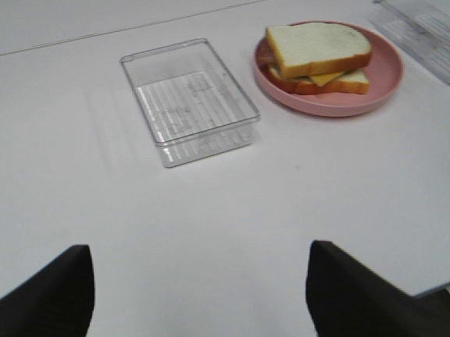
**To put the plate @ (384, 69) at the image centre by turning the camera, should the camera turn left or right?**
Right.

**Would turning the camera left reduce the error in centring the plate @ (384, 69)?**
No.

